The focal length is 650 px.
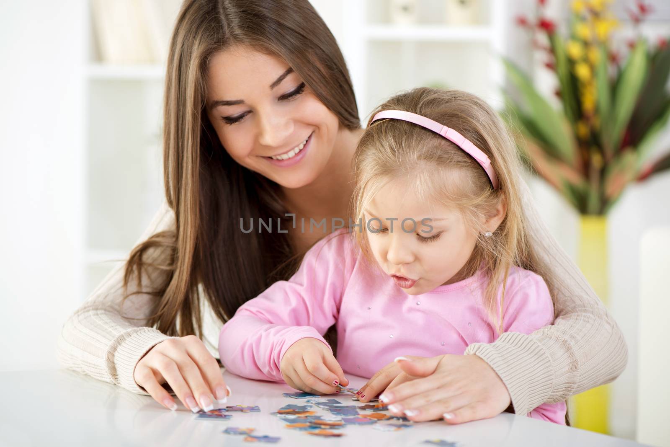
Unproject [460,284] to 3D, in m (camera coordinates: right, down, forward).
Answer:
(0.22, 0.11, 1.13)

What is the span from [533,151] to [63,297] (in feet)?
7.13

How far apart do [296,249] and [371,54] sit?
165 centimetres

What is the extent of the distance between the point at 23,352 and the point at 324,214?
2.20 metres

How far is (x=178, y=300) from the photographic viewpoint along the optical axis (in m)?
1.30

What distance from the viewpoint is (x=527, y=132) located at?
8.34 ft

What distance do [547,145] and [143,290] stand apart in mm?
1765

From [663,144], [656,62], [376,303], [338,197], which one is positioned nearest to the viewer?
[376,303]

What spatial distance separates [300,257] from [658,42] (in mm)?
1918

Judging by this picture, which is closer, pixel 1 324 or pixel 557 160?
pixel 557 160

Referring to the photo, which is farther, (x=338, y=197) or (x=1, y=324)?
(x=1, y=324)

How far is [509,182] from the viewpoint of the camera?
1087mm

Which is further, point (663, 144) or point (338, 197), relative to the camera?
point (663, 144)

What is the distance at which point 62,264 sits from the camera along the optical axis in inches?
116

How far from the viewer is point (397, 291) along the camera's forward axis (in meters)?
1.17

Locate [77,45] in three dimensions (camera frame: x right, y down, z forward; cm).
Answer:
(-113, -78, 287)

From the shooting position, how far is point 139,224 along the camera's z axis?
307 centimetres

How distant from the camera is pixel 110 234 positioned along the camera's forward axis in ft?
9.99

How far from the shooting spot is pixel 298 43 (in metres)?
1.27

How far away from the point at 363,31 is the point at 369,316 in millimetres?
1947

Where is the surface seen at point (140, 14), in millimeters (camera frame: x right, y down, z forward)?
(-847, -912, 2848)

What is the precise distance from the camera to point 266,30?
1.24m

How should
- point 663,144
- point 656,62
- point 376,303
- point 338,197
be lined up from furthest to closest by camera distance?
point 663,144 > point 656,62 > point 338,197 > point 376,303
